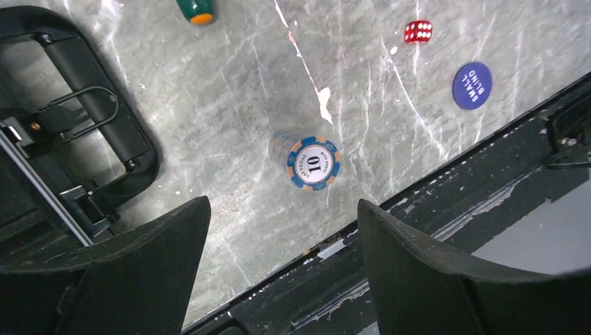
Input: How much approach distance remains between the fingertips and the red dice located at <419, 28>?
Output: 0.185 metres ahead.
Input: After going 0.076 metres forward, am I still short of the blue round button located at <472, 80>? Return a boolean.
Output: True
Input: Does the red dice located at <419, 28> lie on the left-hand or right-hand side of the gripper?
Output: Should be right.
